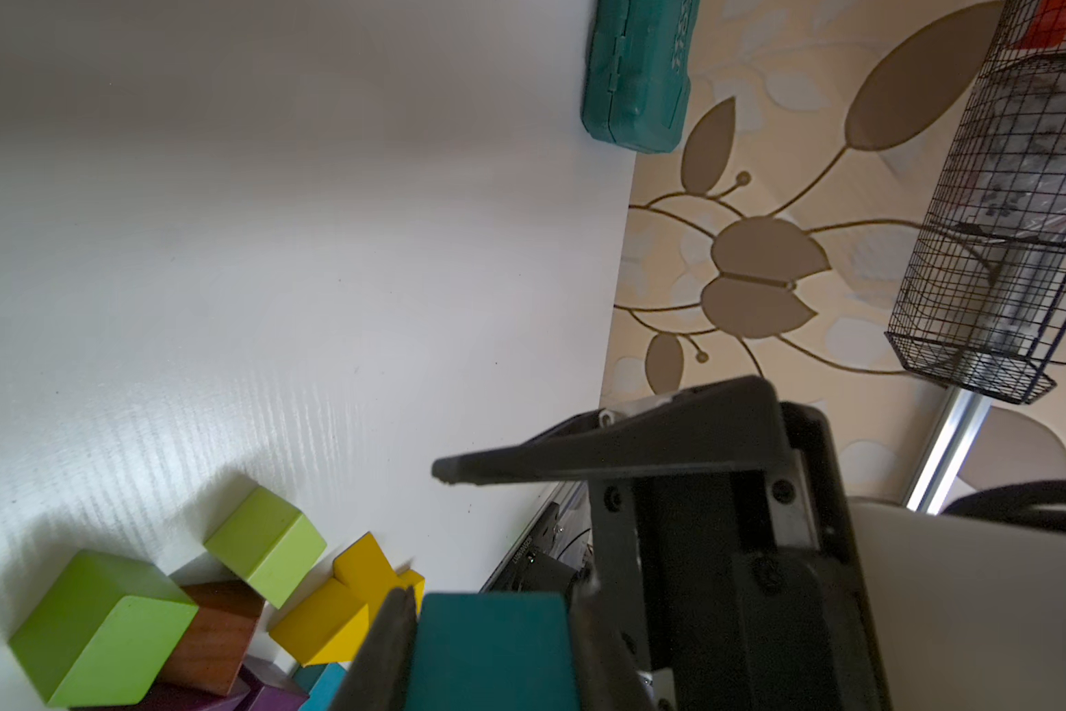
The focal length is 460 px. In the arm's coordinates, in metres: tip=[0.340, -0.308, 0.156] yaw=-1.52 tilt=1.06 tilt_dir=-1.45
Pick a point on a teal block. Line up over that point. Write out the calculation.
Teal block: pixel (491, 677)
Spot straight below the gripper: (142, 427)
Offset right in the picture: about -0.016 m, ignoring height (the point only appears right of the landing spot because of the viewpoint)
Offset up in the picture: about 0.007 m, ignoring height (the point only appears below the landing spot because of the viewpoint)
Picture right, in the arm's axes = (cos(yaw), sin(yaw)) = (cos(-1.52), sin(-1.52)) = (0.051, -0.999)
Picture up, in the arm's axes = (-sin(yaw), cos(yaw)) = (0.999, 0.051)
Move = offset right * picture right + offset up * picture up = -0.016 * (0.051, -0.999) + 0.007 * (0.999, 0.051) = (0.006, 0.016) m
Target = tip + move = (0.340, -0.308) + (0.006, 0.016) = (0.346, -0.292) m
Distance to move = sqrt(0.006^2 + 0.016^2) = 0.017 m
Lined up already (within 0.02 m)? 0.017 < 0.02, so yes
